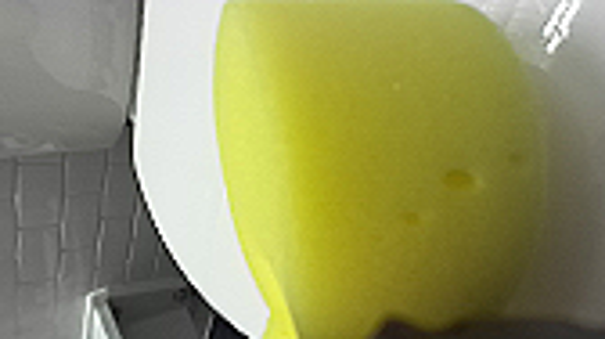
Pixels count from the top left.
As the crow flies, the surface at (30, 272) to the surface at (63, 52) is 58.7 cm.
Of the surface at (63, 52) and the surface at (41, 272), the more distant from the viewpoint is the surface at (41, 272).
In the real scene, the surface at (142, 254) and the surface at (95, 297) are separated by 16.6 cm, point to point.
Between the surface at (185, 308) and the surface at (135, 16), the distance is 97.7 cm.
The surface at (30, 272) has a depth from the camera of 72.6 cm.
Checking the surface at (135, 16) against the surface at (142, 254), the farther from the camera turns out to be the surface at (142, 254).
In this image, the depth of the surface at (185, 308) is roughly 110.6 cm.
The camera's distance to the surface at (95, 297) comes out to 87.0 cm.
